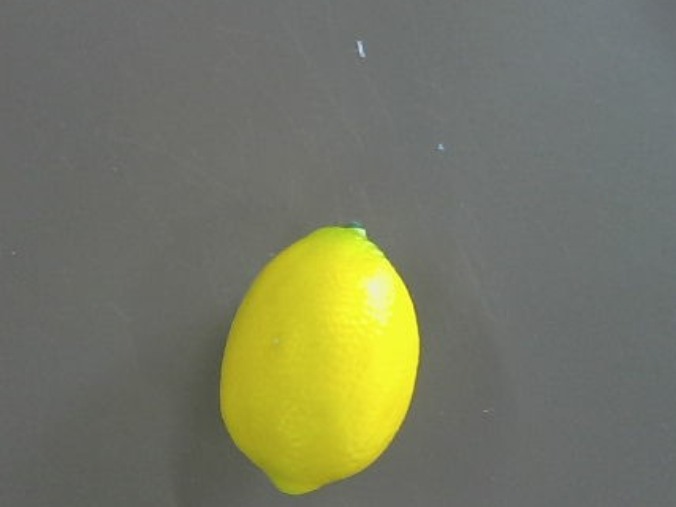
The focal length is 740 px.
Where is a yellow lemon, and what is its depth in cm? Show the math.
Location: (320, 354)
Edges: (229, 432), (407, 295)
Apparent size = √((407 - 229)² + (432 - 295)²) = 225 px
True size ≈ 7.5 cm
Depth = focal length · true size / apparent size = 740 · 7.5 / 225 = 24.7 cm
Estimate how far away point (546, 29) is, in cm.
30.1
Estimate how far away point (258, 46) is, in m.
0.298
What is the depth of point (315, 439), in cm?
23.1
